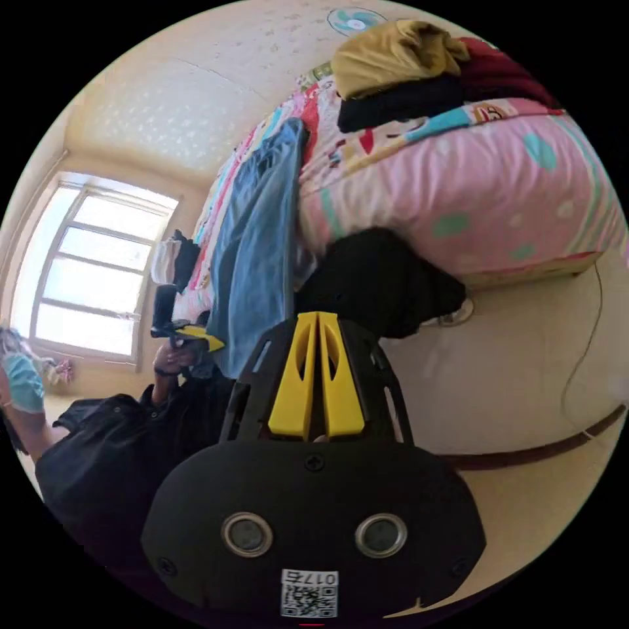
From where this photo was taken, how far away is the surface at 404,217 (cm)? -> 21.5
How much distance separates the camera from the surface at 251,384 (cm)? -> 7.3
Need depth of the surface at 420,182 from the camera. In cm, please. -> 17.5
What's the depth of the surface at 396,179 in this frame (cm)? -> 19.1
What margin of depth does the surface at 251,185 have over the surface at 398,229 (cm)? -> 27.6
The surface at 395,285 and the surface at 251,384: distance (cm)? -> 23.7
What distance is there between the surface at 398,229 and the surface at 251,185 (cm)? -> 55.2
